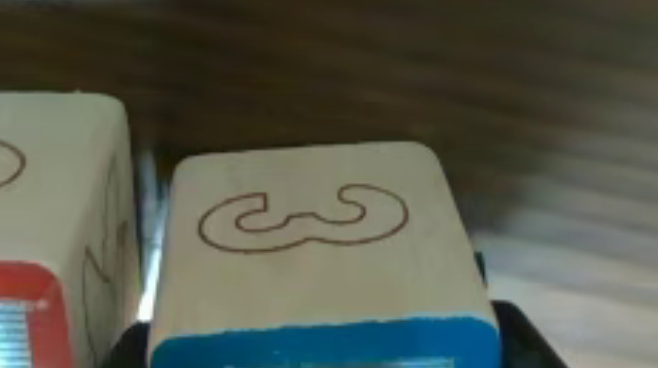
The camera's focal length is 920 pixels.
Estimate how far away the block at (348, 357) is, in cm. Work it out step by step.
Physical span ~ 2.8 cm
Edge pixels: (151, 367), (497, 351)
Apparent span = sqrt((497 - 151)**2 + (367 - 351)**2) = 346 px
Distance = focal length * physical span / apparent span = 920 * 2.8 / 346 = 7.4 cm
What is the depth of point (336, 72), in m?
0.099
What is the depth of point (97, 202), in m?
0.086
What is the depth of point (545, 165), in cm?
10.4
